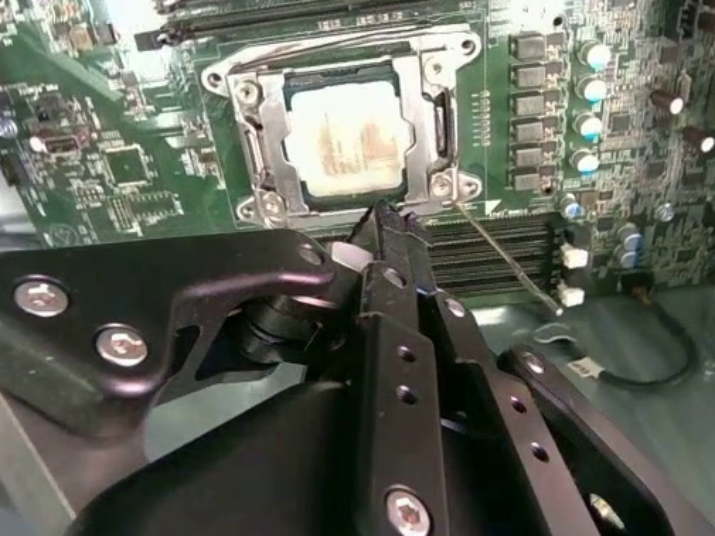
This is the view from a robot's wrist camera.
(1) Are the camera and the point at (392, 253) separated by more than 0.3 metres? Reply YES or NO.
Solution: NO
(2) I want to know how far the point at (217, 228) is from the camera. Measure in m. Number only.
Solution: 0.244
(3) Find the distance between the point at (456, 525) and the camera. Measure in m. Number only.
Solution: 0.072
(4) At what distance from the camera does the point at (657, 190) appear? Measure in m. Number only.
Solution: 0.233
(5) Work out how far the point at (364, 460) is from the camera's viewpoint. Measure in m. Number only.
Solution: 0.067
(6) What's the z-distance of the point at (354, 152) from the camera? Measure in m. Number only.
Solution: 0.217
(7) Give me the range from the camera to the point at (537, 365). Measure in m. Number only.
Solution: 0.116
